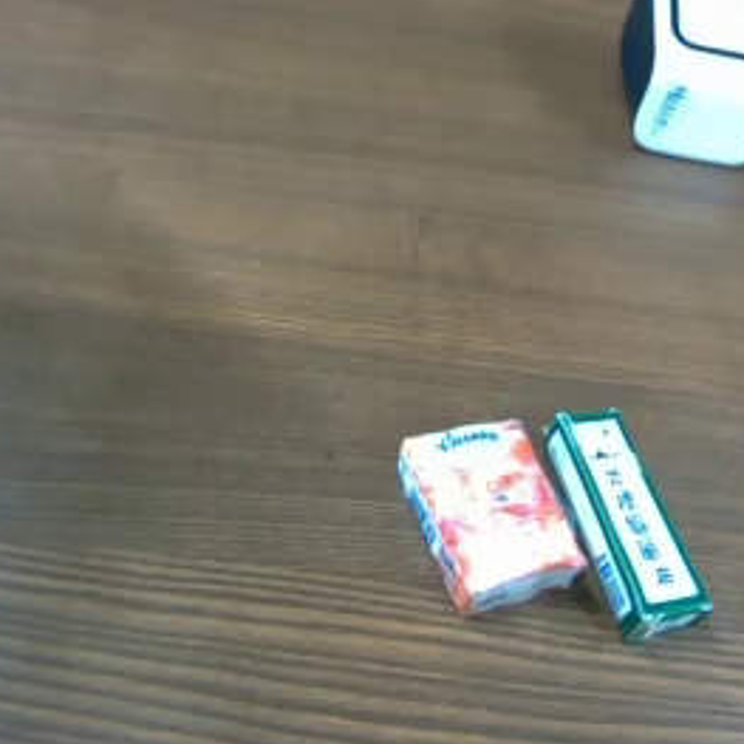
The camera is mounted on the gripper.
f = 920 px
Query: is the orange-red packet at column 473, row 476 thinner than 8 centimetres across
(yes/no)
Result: yes
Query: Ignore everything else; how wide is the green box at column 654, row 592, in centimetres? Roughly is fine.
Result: Something like 4 centimetres.
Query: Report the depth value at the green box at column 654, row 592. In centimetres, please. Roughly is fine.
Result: Maybe 35 centimetres.
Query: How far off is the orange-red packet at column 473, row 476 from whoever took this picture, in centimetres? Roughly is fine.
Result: Roughly 37 centimetres.
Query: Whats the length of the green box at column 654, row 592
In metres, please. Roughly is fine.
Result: Approximately 0.10 metres.
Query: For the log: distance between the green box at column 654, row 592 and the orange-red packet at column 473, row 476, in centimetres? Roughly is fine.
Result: roughly 8 centimetres
